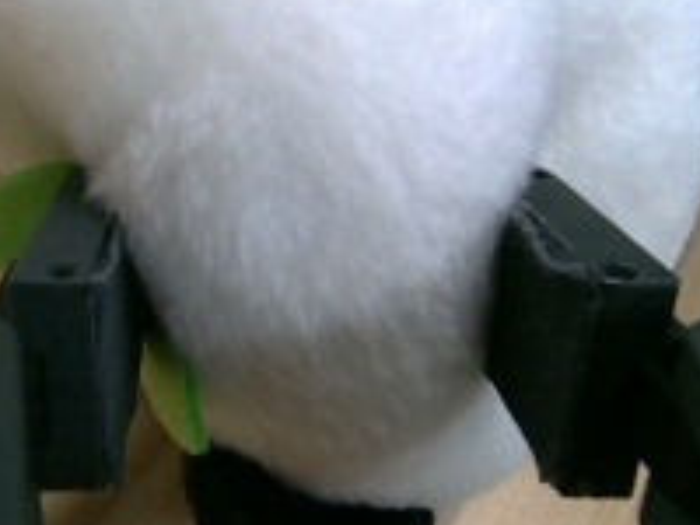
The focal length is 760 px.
[request] Estimate how far from the lens the plush panda at pixel <327, 82> is. (Unit: mm) Leave out the unit.
[reply] 77
[request] Guess how far the point at <551, 145> is from the lens. (Unit: mm) Leave out the unit.
[reply] 98
[request] What is the depth value of the point at <250, 166> in mm? Leave out the unit.
[reply] 77
[request] What's the depth of the point at <232, 8> in this frame in mm? Leave out the unit.
[reply] 77
[request] Quick one: depth of the point at <127, 159> in mm? Leave out the unit.
[reply] 80
[request] Depth reading at the point at <484, 145> in mm? Leave out the unit.
[reply] 83
[request] How far does the point at <246, 201> lie from the point of view of this shot in mm? Leave out the unit.
[reply] 78
